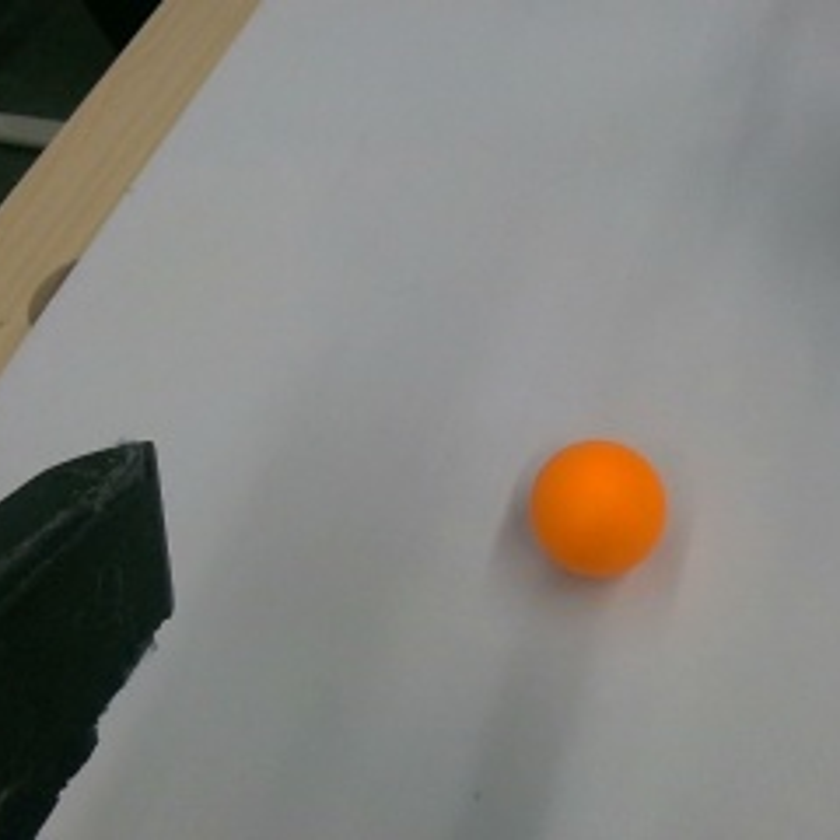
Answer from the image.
**Question:** how wide would u say the orange ping-pong ball at x=596, y=491 is
**Answer:** 3.8 cm

